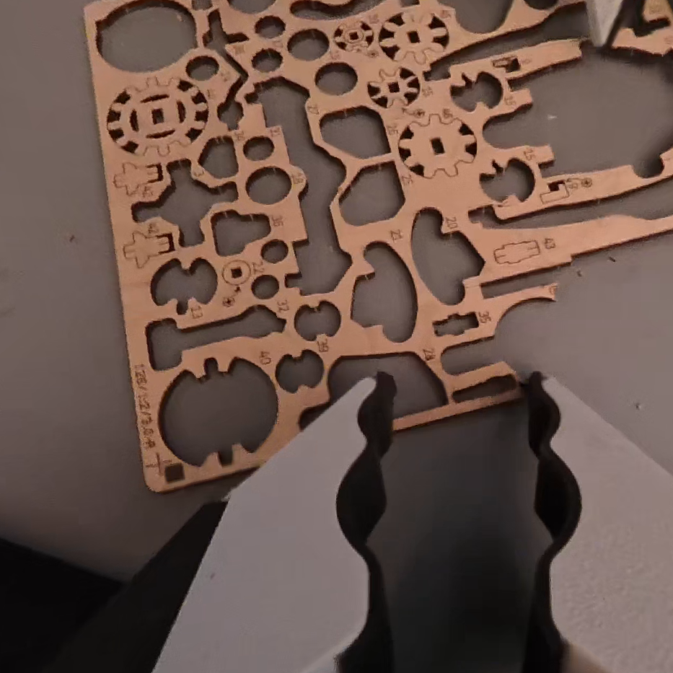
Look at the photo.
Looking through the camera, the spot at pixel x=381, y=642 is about 7.1cm away.
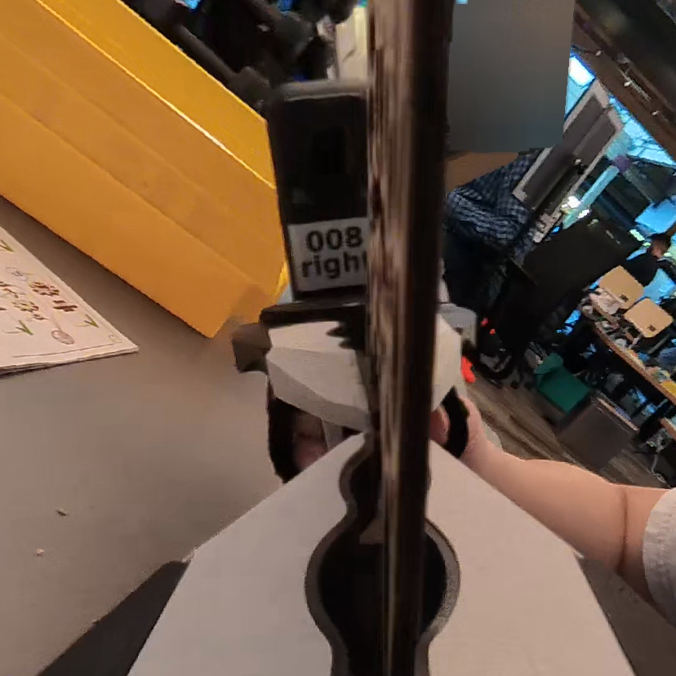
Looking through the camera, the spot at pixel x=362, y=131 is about 28.6cm away.
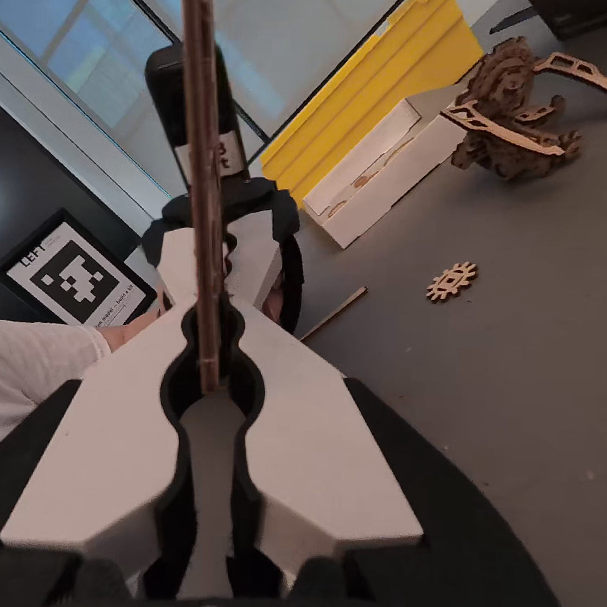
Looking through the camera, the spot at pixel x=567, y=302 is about 21.0cm away.
